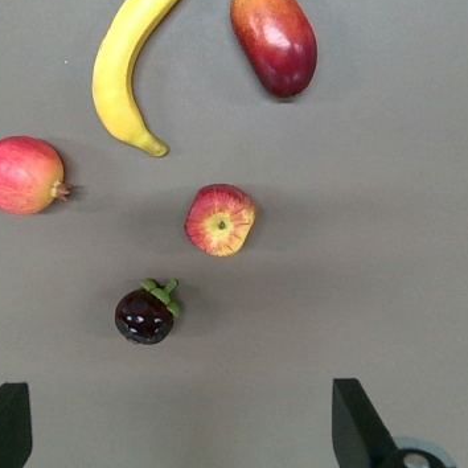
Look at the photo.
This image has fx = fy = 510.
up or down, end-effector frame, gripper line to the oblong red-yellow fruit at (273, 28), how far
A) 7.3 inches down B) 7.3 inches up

B)

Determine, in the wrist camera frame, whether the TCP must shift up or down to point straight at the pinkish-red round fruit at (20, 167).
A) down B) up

B)

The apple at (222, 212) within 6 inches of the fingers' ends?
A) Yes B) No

B)

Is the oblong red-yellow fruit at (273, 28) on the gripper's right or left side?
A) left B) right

B)

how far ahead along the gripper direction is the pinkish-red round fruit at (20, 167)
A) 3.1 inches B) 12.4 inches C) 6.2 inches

B)

